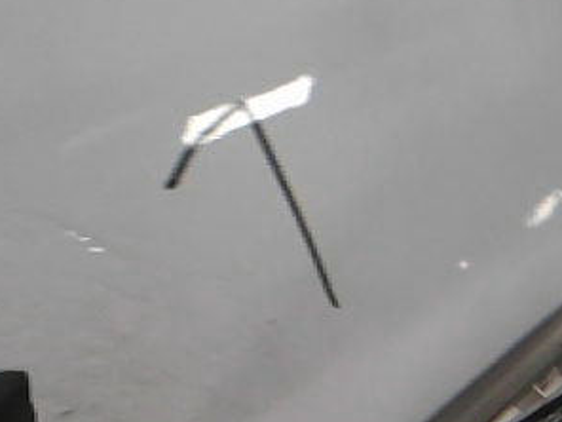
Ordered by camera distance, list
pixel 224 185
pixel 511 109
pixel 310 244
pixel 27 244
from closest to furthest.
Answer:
pixel 27 244
pixel 224 185
pixel 310 244
pixel 511 109

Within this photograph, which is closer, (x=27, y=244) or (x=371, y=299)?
(x=27, y=244)

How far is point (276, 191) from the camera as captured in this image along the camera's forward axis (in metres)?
0.31

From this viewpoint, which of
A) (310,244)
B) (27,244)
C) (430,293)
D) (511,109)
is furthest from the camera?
(511,109)

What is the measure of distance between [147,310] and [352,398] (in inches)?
3.49

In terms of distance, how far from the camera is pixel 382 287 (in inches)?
13.42

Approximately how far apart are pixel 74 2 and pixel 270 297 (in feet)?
0.36

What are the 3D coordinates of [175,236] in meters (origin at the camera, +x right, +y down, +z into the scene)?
(-0.032, 0.008, 0.288)

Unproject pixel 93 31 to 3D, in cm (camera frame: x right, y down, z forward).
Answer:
(-5.4, -5.2, 27.4)

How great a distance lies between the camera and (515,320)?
1.275 ft

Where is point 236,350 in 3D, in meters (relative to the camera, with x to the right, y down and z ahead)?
(-0.014, 0.044, 0.300)

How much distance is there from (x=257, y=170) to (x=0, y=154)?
0.279 feet

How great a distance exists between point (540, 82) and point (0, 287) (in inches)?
9.95

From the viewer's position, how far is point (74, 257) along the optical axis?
267 millimetres

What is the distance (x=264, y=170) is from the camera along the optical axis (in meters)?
0.31

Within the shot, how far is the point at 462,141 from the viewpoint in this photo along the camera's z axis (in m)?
0.37

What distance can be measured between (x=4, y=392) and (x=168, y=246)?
0.18 meters

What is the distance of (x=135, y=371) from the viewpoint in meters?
0.28

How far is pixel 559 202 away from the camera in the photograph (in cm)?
41.0

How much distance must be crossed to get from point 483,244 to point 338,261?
0.08m

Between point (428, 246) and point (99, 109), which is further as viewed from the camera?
point (428, 246)

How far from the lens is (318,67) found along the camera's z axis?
32.6 cm

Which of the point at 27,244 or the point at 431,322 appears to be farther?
the point at 431,322
